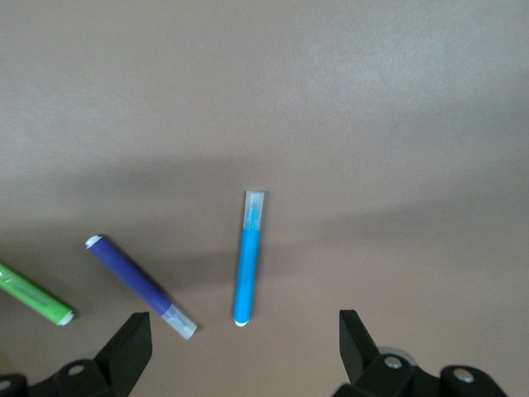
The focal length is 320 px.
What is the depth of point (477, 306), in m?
0.316
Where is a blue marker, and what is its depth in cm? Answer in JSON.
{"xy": [250, 259], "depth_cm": 29.3}
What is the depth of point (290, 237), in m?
0.298
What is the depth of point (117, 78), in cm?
26.4
